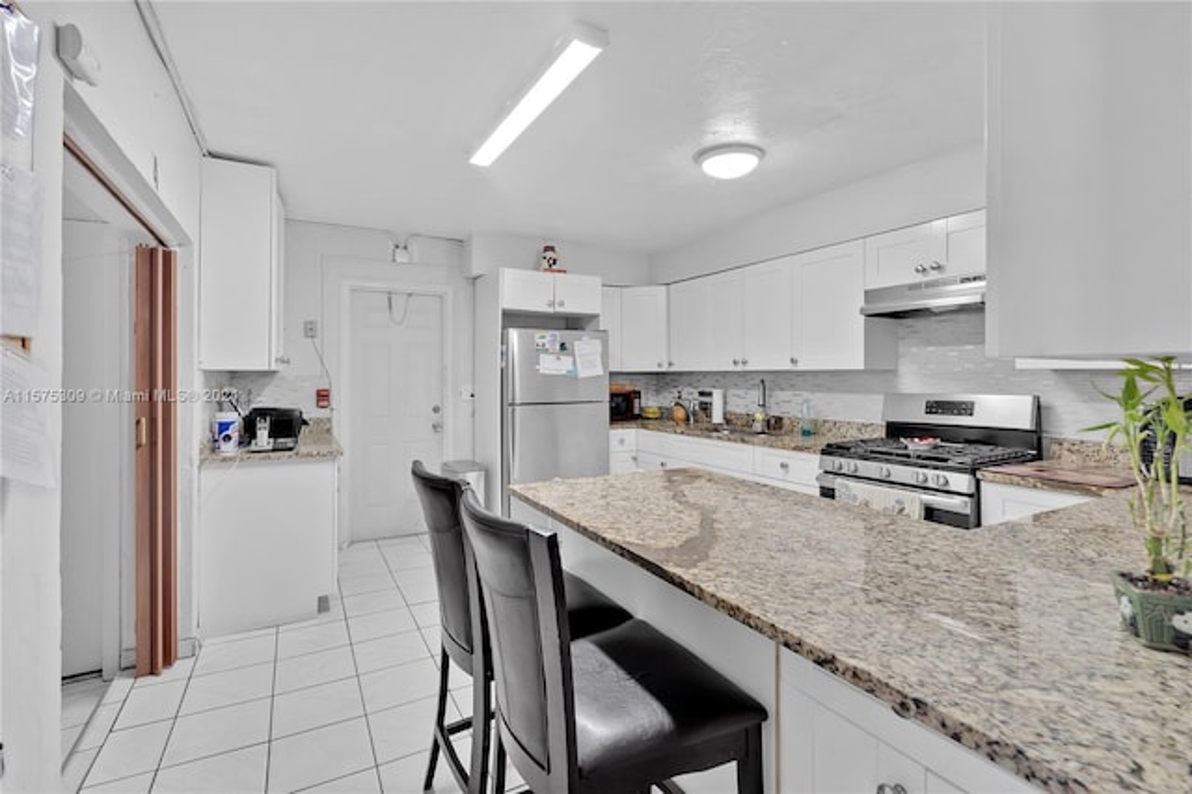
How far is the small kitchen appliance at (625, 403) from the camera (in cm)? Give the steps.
Opposite edges: (625, 385), (625, 421)
True size ≈ 33.4 cm
Size in pixels = 421 - 385 = 36 px
Focal length ≈ 580 px
Depth = focal length × true size / size in pixels = 580 × 33.4 / 36 = 538.1 cm
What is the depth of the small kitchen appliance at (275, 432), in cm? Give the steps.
Opposite edges: (242, 423), (308, 423)
True size ≈ 38.5 cm
Size in pixels = 308 - 242 = 66 px
Depth = focal length × true size / size in pixels = 580 × 38.5 / 66 = 338.3 cm
